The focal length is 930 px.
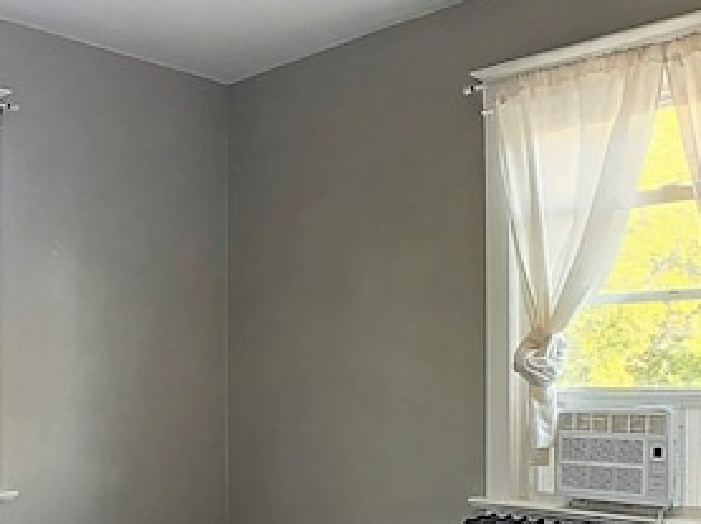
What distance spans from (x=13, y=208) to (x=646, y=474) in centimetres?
283

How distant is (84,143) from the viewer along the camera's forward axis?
4421mm

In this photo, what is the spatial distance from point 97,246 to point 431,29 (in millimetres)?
1802

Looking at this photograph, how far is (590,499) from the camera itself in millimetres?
3377

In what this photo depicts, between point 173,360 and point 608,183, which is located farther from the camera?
point 173,360

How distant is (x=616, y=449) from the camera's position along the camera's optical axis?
3.28 metres

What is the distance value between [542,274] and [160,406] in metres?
2.06

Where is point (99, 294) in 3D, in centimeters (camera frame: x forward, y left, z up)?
(439, 119, -16)

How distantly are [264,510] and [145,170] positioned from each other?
1794 millimetres

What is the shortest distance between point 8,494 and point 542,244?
2.47m

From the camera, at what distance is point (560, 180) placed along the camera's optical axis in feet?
12.0

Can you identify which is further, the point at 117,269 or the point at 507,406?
the point at 117,269

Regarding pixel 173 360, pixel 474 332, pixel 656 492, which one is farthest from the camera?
pixel 173 360

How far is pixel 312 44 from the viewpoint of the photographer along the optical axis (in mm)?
4550

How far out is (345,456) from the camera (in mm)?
4269

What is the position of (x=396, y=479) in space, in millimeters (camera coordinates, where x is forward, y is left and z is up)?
(4066, -202, -970)

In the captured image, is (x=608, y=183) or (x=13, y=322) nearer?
(x=608, y=183)

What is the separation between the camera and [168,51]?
15.1 ft

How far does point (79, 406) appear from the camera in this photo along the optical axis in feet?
13.9

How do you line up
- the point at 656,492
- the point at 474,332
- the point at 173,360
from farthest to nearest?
the point at 173,360 → the point at 474,332 → the point at 656,492

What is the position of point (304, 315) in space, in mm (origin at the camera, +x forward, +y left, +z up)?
(4534, 225, -266)

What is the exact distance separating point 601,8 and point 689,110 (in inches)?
24.0

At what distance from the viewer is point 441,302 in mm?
3990
